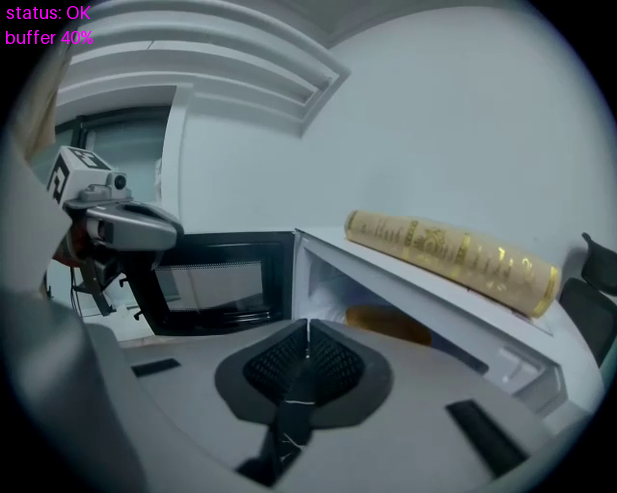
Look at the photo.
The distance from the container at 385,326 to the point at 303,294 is 0.185m.
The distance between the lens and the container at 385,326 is 0.255m.
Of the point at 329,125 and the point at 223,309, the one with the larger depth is the point at 329,125.
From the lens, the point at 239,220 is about 1.015m away.
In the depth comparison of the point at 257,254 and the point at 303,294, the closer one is the point at 257,254.
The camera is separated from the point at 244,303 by 0.284m.
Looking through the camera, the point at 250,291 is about 0.280m away.
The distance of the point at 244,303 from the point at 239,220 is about 0.881m.
